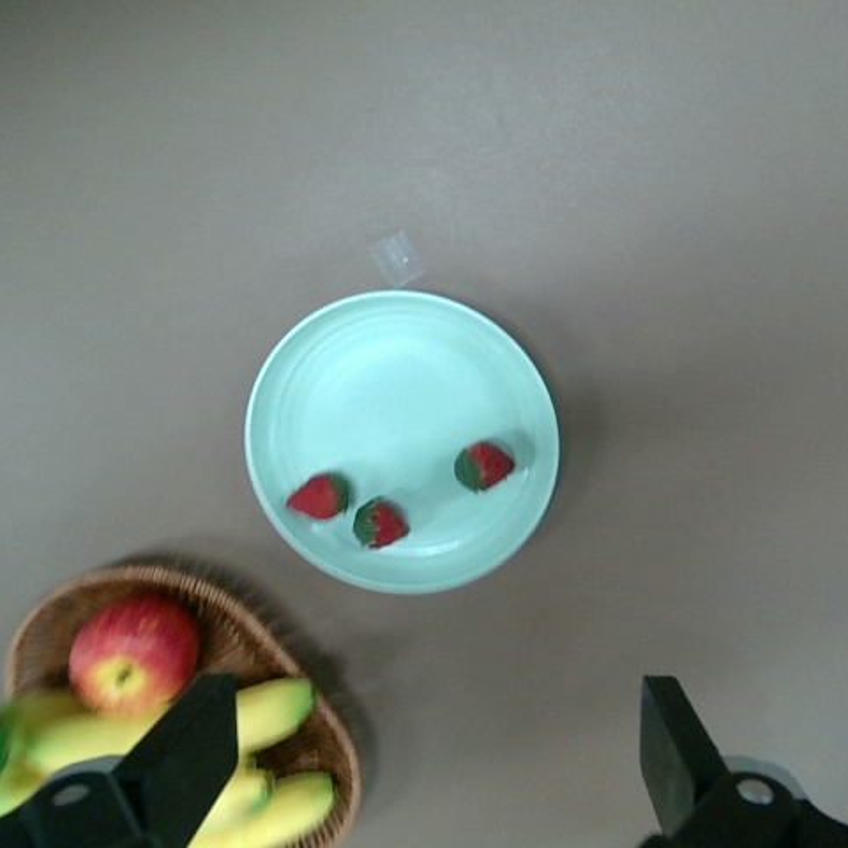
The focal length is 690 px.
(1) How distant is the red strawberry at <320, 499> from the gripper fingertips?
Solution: That's about 28.6 cm.
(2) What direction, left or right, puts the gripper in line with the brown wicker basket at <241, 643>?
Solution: Pretty sure it's left.
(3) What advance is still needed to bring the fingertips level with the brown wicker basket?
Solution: Looks like 30.8 cm.
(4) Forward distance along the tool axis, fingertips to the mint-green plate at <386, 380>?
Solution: Around 27.8 cm forward.
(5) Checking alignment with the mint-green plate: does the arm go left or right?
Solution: From what I can see, left.
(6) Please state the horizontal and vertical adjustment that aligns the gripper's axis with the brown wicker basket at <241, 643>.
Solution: Shift 16.2 cm left and 11.5 cm down.
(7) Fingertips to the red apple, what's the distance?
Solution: About 34.6 cm.
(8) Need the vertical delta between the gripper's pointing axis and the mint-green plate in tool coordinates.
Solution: 7.0 cm up in the tool frame.
